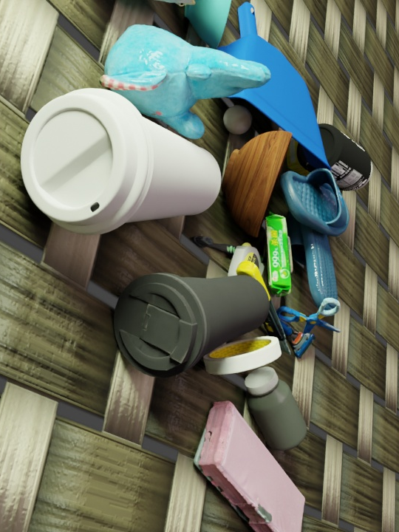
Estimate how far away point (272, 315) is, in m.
0.922
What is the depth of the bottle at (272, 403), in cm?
90.4
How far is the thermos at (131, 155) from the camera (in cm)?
69.0
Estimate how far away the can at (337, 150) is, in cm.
112.0
